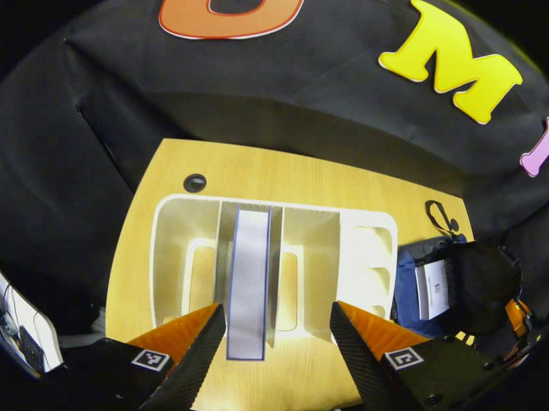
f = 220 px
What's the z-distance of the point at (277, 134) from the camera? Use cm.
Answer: 50.0 cm
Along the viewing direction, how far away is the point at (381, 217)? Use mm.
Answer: 291 mm
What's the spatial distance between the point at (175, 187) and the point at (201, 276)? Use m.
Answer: 0.238 m
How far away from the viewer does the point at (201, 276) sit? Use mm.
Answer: 369 mm
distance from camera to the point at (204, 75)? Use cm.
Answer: 32.9 cm
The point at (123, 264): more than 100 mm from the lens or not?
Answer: yep
